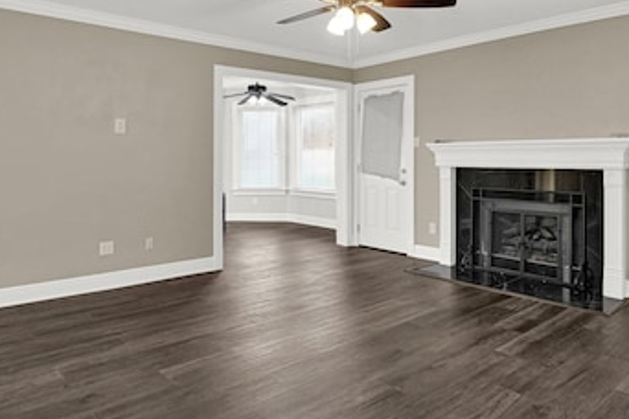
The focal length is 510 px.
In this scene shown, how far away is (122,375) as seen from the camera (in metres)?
2.97

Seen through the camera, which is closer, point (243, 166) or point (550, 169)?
point (550, 169)

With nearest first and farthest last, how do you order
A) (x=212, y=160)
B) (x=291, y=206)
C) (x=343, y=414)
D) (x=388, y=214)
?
(x=343, y=414) < (x=212, y=160) < (x=388, y=214) < (x=291, y=206)

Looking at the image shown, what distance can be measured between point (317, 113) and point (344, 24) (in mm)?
5491

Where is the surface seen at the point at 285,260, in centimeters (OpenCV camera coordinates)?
(-32, 56, 605)

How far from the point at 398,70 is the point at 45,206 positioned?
408 cm

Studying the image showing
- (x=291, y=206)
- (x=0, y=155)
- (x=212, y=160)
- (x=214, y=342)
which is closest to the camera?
(x=214, y=342)

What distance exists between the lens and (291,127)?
9.10 meters

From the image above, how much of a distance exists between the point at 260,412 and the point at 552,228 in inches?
138

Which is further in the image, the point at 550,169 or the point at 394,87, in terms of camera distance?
the point at 394,87

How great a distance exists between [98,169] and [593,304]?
173 inches

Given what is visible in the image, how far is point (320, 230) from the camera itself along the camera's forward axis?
8.29 m

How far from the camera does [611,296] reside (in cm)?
439

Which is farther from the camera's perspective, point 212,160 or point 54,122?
point 212,160

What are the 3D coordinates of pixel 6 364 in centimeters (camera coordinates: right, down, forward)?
(-179, 89, 314)

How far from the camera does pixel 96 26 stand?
179 inches

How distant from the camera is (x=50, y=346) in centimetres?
343

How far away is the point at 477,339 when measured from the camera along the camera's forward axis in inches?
137

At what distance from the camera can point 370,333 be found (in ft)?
11.8

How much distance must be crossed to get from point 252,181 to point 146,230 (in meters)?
4.48

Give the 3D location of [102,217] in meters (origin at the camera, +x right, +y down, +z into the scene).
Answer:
(-1.93, 0.05, 4.74)

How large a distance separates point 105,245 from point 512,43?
4.38m

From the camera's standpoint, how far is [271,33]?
5.14 meters
